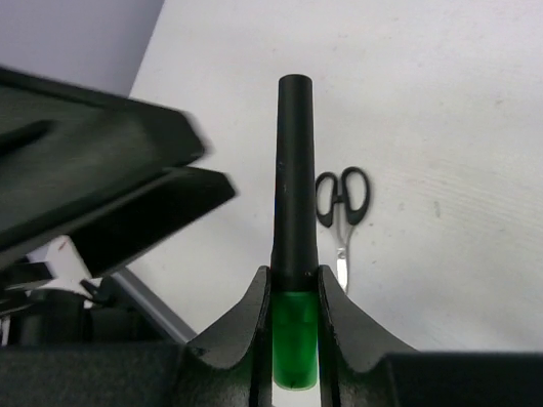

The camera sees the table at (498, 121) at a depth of 11.2 inches.
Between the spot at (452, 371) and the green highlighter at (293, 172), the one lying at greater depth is the green highlighter at (293, 172).
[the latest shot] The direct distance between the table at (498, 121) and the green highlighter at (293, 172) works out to 8.5 inches.
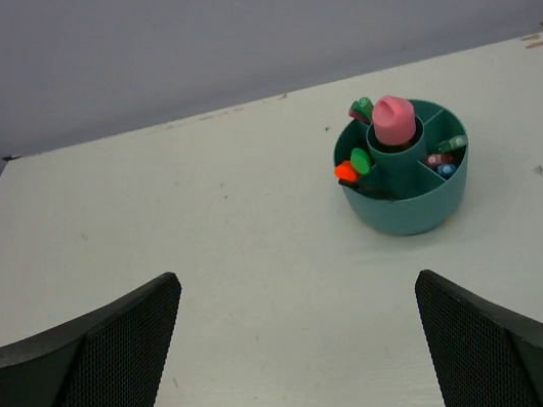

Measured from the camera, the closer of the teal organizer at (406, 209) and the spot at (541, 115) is the teal organizer at (406, 209).
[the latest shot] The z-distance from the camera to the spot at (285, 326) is 18.9 inches.
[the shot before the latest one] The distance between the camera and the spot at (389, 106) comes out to 13.6 inches.
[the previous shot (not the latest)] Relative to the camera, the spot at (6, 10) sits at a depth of 22.3 inches.
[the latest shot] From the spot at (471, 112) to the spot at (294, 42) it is 12.0 inches.
